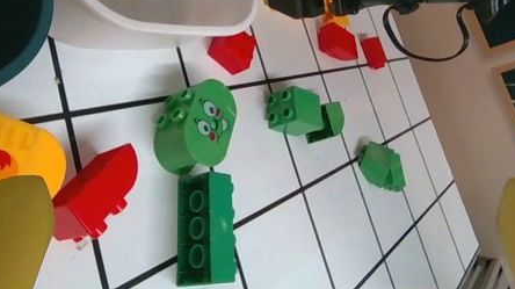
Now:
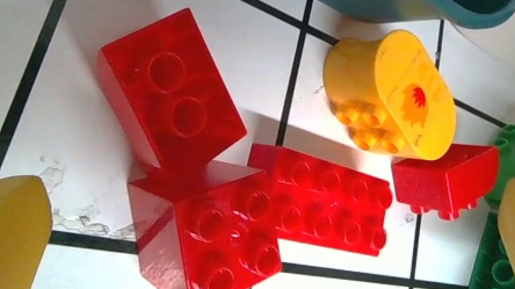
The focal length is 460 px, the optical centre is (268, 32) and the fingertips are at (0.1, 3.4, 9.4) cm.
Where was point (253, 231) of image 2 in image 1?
out of view
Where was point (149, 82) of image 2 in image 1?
out of view
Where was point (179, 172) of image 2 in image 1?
out of view
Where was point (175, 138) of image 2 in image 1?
out of view
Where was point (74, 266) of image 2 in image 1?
out of view
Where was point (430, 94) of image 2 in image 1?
[15, 147]
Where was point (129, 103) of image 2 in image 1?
out of view
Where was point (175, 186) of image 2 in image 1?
out of view
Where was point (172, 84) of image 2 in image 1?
out of view
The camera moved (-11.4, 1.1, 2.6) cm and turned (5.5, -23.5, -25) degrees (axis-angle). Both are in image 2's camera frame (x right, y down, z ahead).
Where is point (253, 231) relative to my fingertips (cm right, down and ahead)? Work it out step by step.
In image 1: out of view, so can't triangulate
Depth ≈ 13.6 cm
Right of the camera = (x − centre x) × depth / focal length = (253 − 268) × 13.6 / 460 = -0.4 cm
Down from the camera = (y − centre y) × depth / focal length = (231 − 32) × 13.6 / 460 = 5.9 cm
Offset = (right, down, depth) − fingertips = (-0.4, 5.9, 13.6) − (0.1, 3.4, 9.4) = (-0.5, 2.5, 4.2) cm
Would closing now pinch that exact spot? no
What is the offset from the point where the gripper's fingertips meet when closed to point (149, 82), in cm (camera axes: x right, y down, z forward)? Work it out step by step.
In image 1: out of view, so can't triangulate
Depth ≈ 14.1 cm
Right of the camera = (x − centre x) × depth / focal length = (149 − 268) × 14.1 / 460 = -3.6 cm
Down from the camera = (y − centre y) × depth / focal length = (82 − 32) × 14.1 / 460 = 1.5 cm
Offset = (right, down, depth) − fingertips = (-3.6, 1.5, 14.1) − (0.1, 3.4, 9.4) = (-3.7, -1.9, 4.7) cm
Would closing now pinch that exact spot? no
